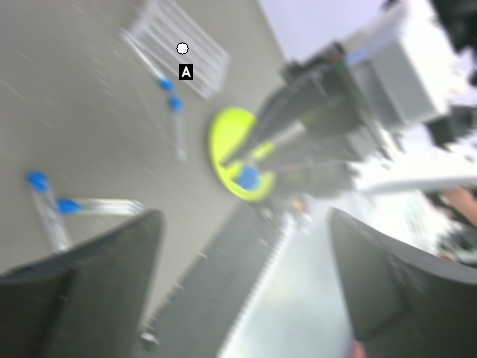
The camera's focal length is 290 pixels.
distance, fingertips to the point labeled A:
363 mm
